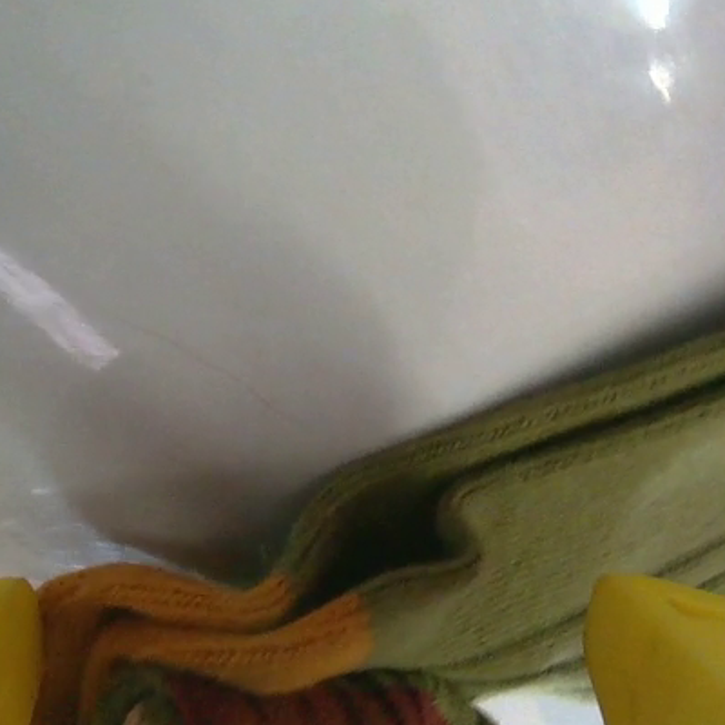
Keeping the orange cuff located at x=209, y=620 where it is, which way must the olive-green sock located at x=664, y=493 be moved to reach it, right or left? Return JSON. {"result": "left"}
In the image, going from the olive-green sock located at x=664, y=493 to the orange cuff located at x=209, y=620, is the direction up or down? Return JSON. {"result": "down"}
